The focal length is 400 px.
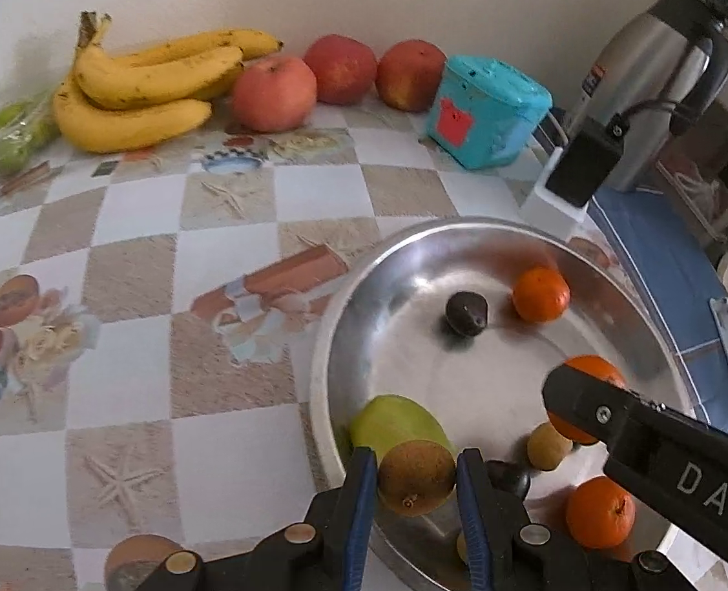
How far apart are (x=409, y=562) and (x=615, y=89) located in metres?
0.455

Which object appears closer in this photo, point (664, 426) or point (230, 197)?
point (664, 426)

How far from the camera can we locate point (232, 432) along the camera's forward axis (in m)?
0.175

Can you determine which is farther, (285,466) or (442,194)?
(442,194)

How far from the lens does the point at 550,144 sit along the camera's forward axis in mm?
403

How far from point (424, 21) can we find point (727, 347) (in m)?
0.478

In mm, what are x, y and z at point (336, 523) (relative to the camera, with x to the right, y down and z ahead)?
(-7, 50, 77)

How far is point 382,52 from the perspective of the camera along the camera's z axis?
396 millimetres

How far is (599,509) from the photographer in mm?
147

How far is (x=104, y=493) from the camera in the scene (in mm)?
145

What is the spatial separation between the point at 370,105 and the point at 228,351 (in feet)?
0.959

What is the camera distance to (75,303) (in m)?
0.199

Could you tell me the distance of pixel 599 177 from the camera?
253 mm

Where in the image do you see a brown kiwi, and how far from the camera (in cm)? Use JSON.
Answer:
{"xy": [416, 475], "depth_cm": 10.9}

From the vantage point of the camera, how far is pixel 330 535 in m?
0.073

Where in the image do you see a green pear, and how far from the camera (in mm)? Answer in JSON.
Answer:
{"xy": [398, 426], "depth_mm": 148}

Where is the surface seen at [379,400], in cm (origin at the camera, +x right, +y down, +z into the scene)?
(0.6, 4.5, 16.4)

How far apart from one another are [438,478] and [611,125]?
0.887 ft

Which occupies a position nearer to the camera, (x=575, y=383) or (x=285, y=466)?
(x=575, y=383)
